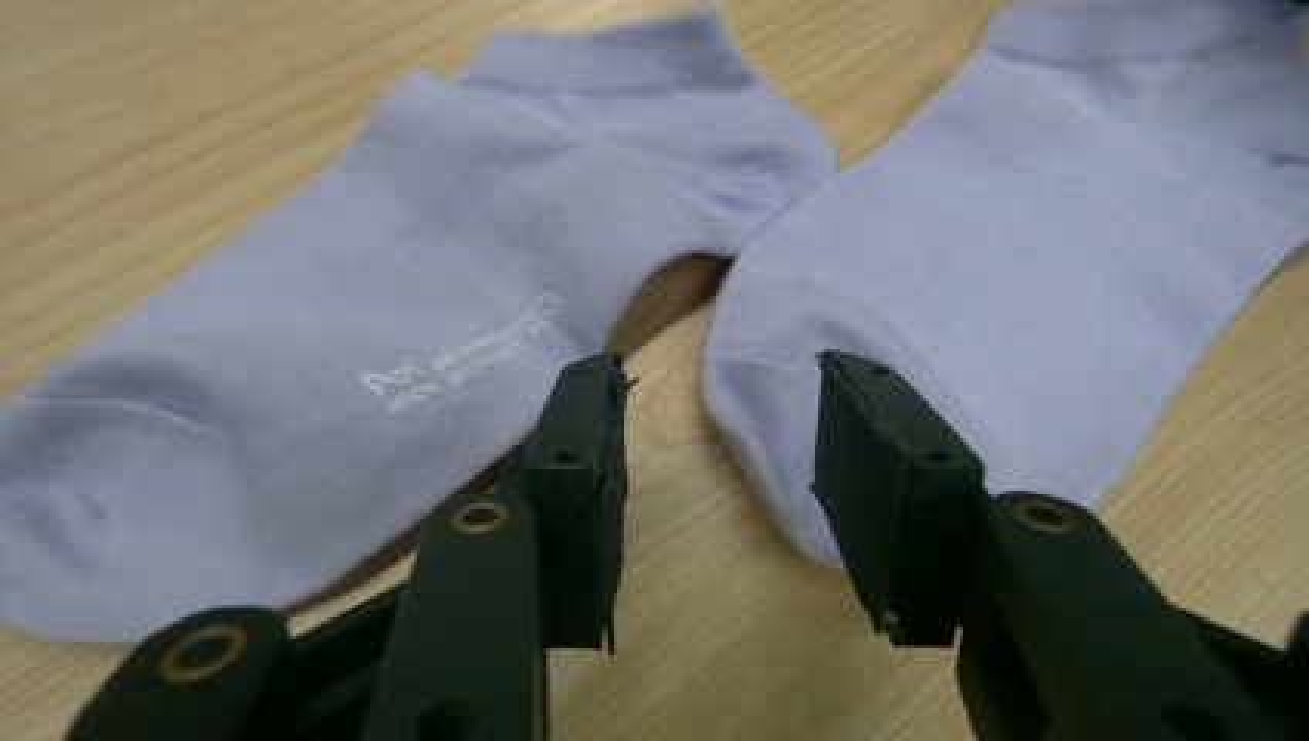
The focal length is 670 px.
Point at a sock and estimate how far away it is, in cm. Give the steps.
Pixel: (1029, 257)
Endpoints: (906, 130), (1162, 402)
Size in the image = √((1162 - 906)² + (402 - 130)²) = 374 px
Actual size ≈ 8.2 cm
Distance = focal length × actual size / size in the image = 670 × 8.2 / 374 = 14.7 cm
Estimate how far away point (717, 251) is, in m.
0.140
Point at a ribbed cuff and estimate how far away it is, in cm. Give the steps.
Pixel: (671, 54)
Endpoints: (469, 64), (731, 45)
Size in the image = √((731 - 469)² + (64 - 45)²) = 263 px
Actual size ≈ 6.5 cm
Distance = focal length × actual size / size in the image = 670 × 6.5 / 263 = 16.6 cm
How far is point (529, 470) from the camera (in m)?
0.074
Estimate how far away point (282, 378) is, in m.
0.120
